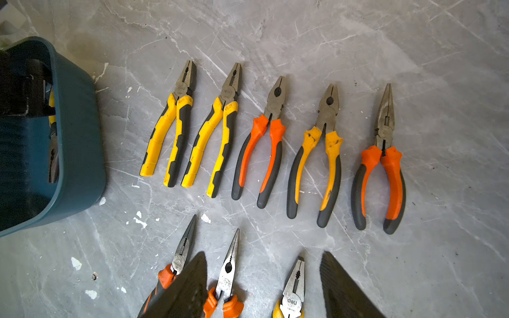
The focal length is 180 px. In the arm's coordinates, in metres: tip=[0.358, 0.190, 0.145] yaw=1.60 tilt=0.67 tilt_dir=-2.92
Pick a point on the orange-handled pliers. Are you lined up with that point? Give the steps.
Orange-handled pliers: at (382, 153)
Spot straight below the gripper: (277, 224)
Gap right in the image ~ 0.125 m
Gap up in the image ~ 0.080 m
Image right, in the arm's axes = (cos(yaw), sin(yaw)) = (cos(1.60), sin(1.60)) = (-0.029, 1.000)
Image up, in the arm's axes = (-sin(yaw), cos(yaw)) = (-1.000, -0.029)
Move = gap right * image right + gap up * image up = 0.125 * (-0.029, 1.000) + 0.080 * (-1.000, -0.029) = (-0.084, 0.123) m
New position = tip + move = (0.358, 0.190) + (-0.084, 0.123) = (0.274, 0.313) m
Distance to move = sqrt((-0.084)**2 + 0.123**2) = 0.149 m
Lined up (within 0.02 m)? 0.149 >= 0.02, so no
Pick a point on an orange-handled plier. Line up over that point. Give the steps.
Orange-handled plier: at (232, 307)
Spot straight below the gripper: (277, 224)
Gap right in the image ~ -0.051 m
Gap up in the image ~ -0.084 m
Image right, in the arm's axes = (cos(yaw), sin(yaw)) = (cos(1.60), sin(1.60)) = (-0.029, 1.000)
Image up, in the arm's axes = (-sin(yaw), cos(yaw)) = (-1.000, -0.029)
Move = gap right * image right + gap up * image up = -0.051 * (-0.029, 1.000) + (-0.084) * (-1.000, -0.029) = (0.085, -0.049) m
New position = tip + move = (0.358, 0.190) + (0.085, -0.049) = (0.443, 0.141) m
Distance to move = sqrt(0.085**2 + (-0.049)**2) = 0.098 m
Lined up already (within 0.02 m)? 0.098 >= 0.02, so no
